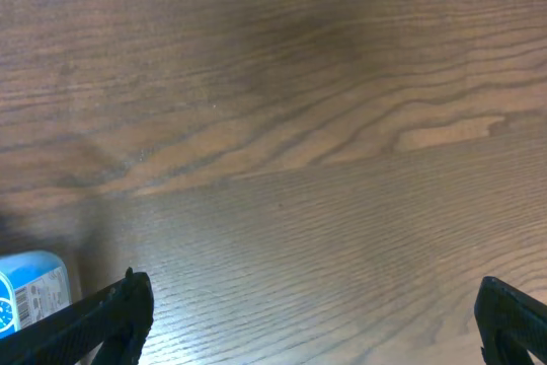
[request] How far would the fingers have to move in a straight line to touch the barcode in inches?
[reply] 8.0 inches
